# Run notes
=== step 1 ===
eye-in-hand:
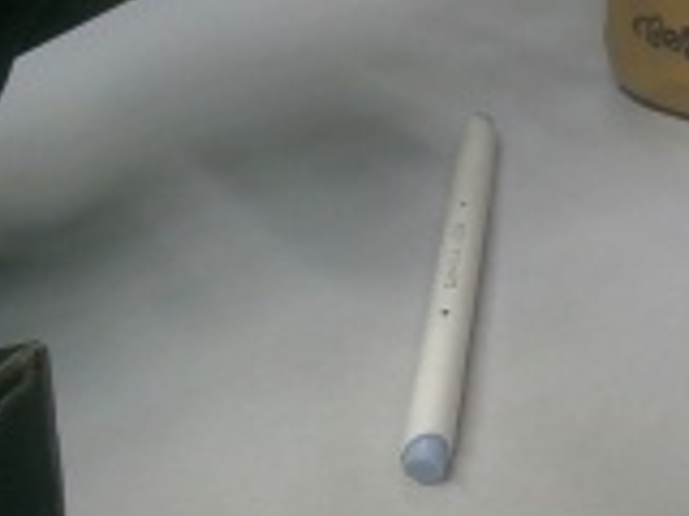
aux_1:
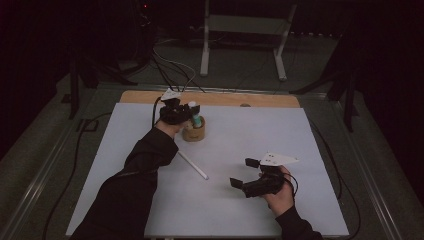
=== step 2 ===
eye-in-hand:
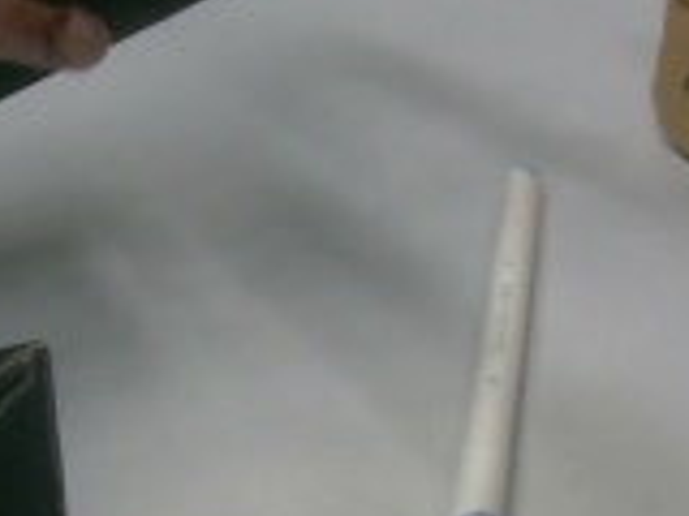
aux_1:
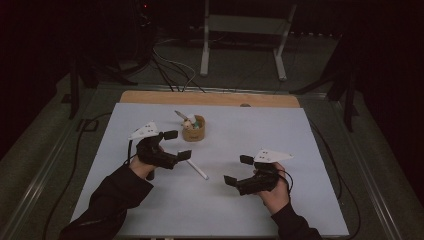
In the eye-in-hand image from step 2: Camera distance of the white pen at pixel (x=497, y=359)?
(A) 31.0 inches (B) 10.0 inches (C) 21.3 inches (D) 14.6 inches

B

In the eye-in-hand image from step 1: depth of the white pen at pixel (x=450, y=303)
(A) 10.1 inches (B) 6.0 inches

A

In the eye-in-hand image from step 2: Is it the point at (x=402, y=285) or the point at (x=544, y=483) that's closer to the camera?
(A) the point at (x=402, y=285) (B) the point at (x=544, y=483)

B

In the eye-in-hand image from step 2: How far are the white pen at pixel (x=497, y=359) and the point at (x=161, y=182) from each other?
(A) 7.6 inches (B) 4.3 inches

A

